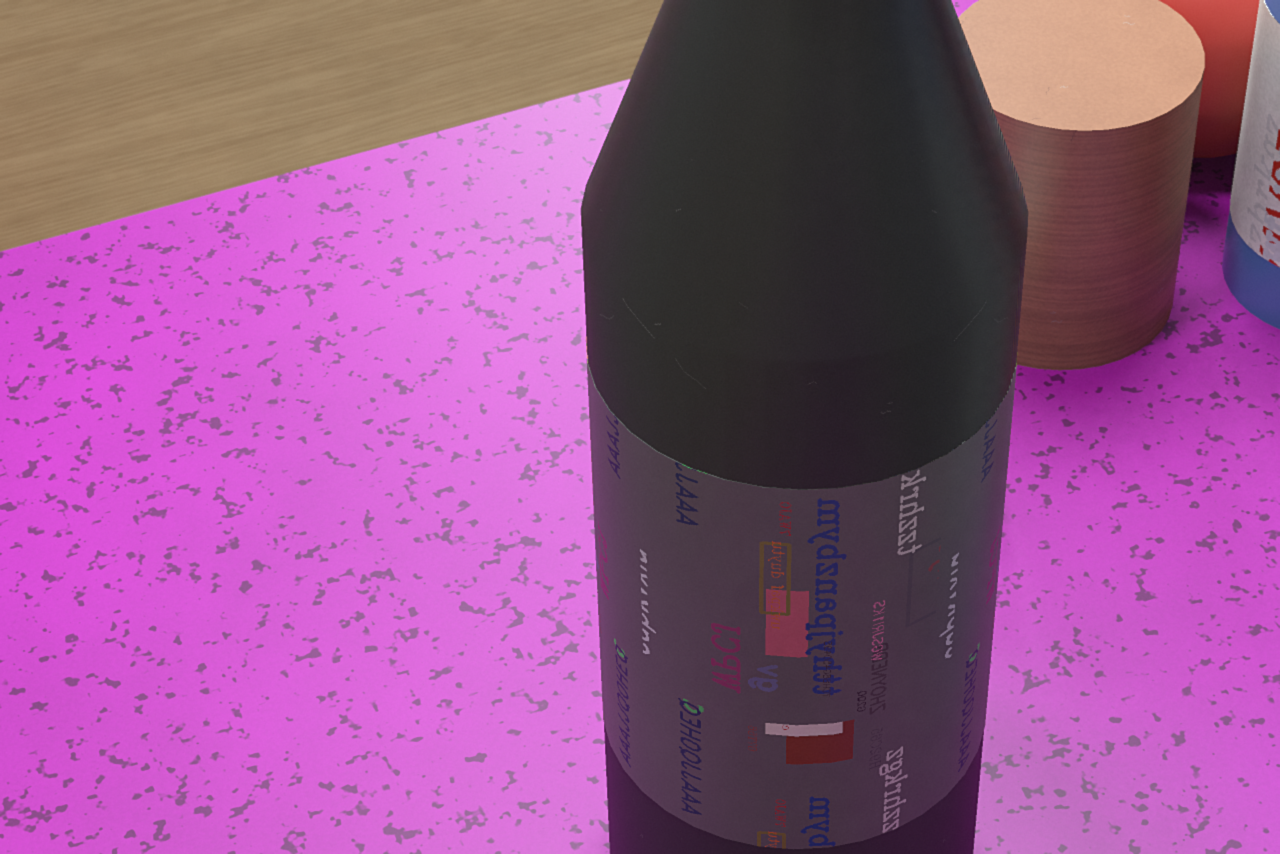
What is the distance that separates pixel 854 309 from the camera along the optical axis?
37.3cm

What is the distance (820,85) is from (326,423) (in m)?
0.230

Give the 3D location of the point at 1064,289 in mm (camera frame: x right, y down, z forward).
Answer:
(81, -26, 564)

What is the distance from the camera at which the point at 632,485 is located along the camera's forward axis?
407mm

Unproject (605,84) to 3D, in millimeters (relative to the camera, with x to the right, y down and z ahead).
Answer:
(-24, -242, 2092)

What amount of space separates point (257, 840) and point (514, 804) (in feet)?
0.143

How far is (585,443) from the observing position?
1.858ft

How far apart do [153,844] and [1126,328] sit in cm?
21.2

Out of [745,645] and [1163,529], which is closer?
[745,645]

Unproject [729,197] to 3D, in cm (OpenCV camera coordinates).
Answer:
(1.1, -2.9, 37.0)

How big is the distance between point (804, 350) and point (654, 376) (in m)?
0.023

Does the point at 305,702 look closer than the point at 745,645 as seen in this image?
No

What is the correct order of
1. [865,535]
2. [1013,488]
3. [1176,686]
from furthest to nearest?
[1013,488], [1176,686], [865,535]

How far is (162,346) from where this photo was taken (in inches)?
23.20

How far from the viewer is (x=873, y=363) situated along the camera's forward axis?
14.87 inches

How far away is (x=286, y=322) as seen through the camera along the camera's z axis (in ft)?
1.948

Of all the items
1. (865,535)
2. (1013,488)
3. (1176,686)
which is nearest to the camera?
(865,535)

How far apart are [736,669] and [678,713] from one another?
17 millimetres

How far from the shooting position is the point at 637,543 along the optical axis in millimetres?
414

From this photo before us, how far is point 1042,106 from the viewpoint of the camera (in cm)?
54.4

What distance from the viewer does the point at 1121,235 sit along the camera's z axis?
1.828 feet

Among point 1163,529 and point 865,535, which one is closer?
point 865,535

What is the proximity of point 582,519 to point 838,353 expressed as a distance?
0.181m
